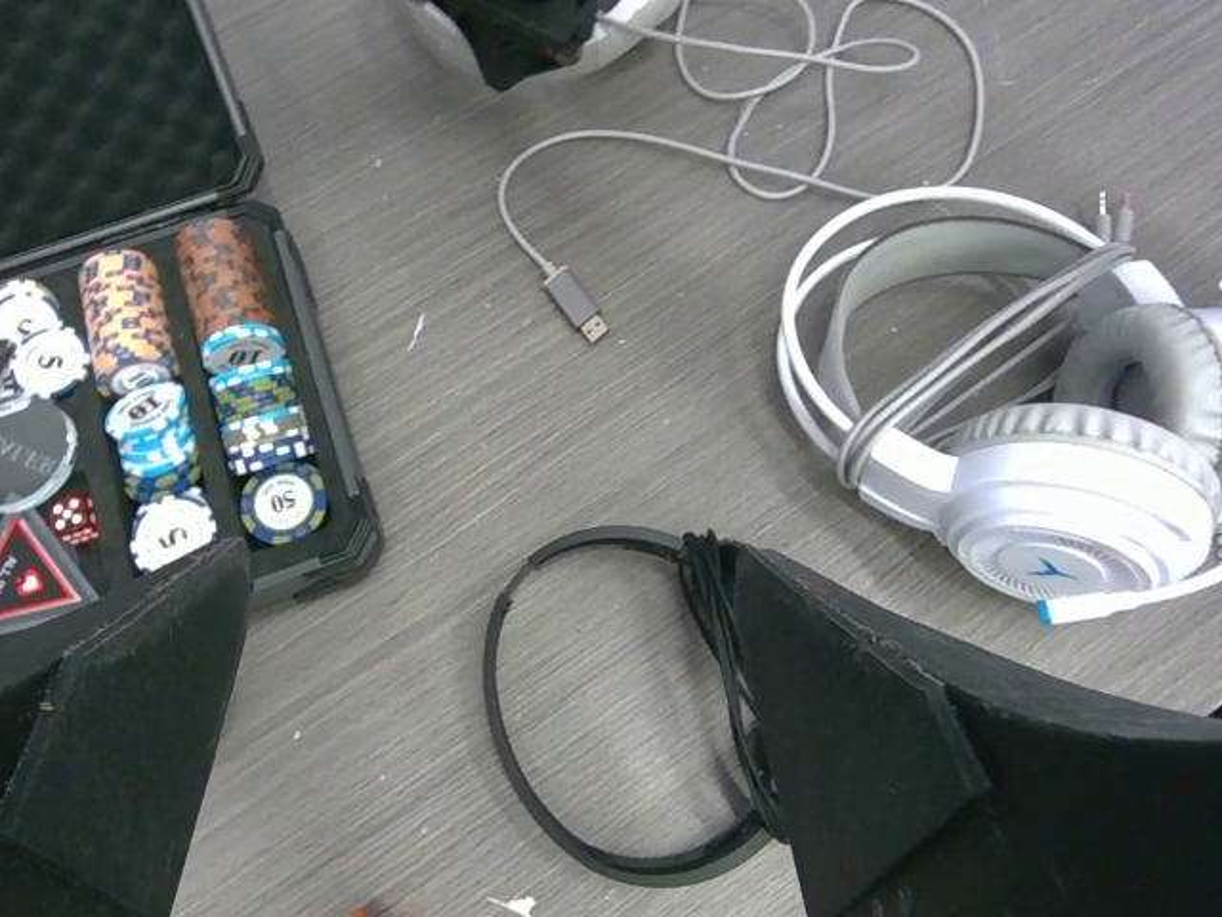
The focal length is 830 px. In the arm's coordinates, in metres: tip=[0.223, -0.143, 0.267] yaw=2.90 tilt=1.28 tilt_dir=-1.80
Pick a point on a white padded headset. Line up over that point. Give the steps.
White padded headset: pixel (1079, 491)
Spot straight below the gripper: (530, 719)
Gap right in the picture: about 0.214 m
Gap up in the picture: about 0.071 m
Picture right, in the arm's axes = (cos(yaw), sin(yaw)) = (cos(2.90), sin(2.90)) = (-0.971, 0.239)
Picture up, in the arm's axes = (-sin(yaw), cos(yaw)) = (-0.239, -0.971)
Move = gap right * picture right + gap up * picture up = 0.214 * (-0.971, 0.239) + 0.071 * (-0.239, -0.971) = (-0.225, -0.018) m
Goal = tip + move = (0.223, -0.143) + (-0.225, -0.018) = (-0.002, -0.161) m
Length of the move = sqrt((-0.225)^2 + (-0.018)^2) = 0.226 m
Already lined up (within 0.02 m)? 0.226 >= 0.02, so no
